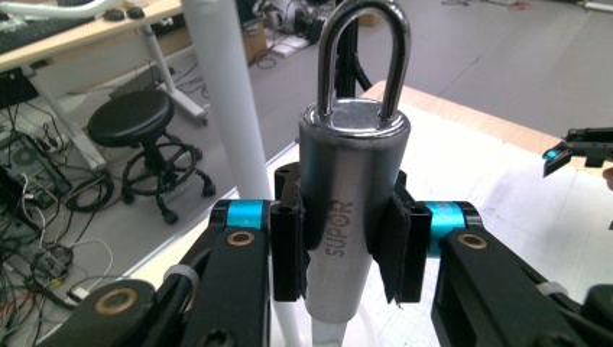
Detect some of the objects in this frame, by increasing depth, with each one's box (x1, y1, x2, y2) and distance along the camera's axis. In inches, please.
wooden desk: [130, 88, 613, 346]; 19.5 in
black round stool: [88, 90, 215, 224]; 43.8 in
wooden desk: [0, 0, 205, 169]; 59.2 in
white pole: [20, 64, 107, 171]; 61.2 in
white pole: [142, 25, 207, 123]; 71.7 in
cardboard box: [241, 22, 267, 65]; 84.6 in
cardboard box: [158, 27, 191, 56]; 93.7 in

